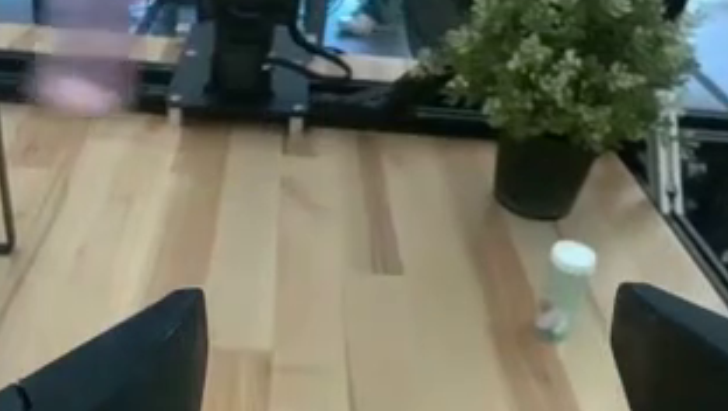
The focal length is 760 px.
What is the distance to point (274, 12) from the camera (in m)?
0.653

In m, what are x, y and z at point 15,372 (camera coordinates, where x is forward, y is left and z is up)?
(0.404, 0.189, -0.090)

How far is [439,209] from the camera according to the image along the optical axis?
60.5 cm

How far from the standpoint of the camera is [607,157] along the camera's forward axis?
726 mm

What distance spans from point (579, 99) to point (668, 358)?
1.399 ft

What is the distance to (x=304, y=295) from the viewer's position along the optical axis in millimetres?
493

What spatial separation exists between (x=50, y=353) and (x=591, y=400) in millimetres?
312

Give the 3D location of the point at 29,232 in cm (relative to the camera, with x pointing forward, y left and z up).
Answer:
(50.9, 22.9, -1.8)

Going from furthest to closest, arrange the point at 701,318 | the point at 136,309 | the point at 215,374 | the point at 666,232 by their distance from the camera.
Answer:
the point at 666,232 → the point at 136,309 → the point at 215,374 → the point at 701,318

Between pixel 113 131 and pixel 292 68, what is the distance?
7.07 inches

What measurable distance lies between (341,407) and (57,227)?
9.56 inches

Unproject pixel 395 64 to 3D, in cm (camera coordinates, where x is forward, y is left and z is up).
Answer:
(82.0, -3.3, 15.3)

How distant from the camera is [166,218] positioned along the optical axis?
544 millimetres

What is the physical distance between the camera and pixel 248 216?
1.841ft

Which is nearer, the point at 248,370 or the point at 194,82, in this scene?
the point at 248,370

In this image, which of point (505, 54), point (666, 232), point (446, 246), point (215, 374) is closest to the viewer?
point (215, 374)

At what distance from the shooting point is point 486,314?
19.78 inches

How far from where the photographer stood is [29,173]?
568 mm

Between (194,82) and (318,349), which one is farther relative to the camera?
(194,82)

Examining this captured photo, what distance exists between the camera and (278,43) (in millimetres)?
741

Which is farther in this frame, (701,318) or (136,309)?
(136,309)

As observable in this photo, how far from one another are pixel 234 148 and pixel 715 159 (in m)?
0.469

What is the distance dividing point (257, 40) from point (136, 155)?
14.8 centimetres
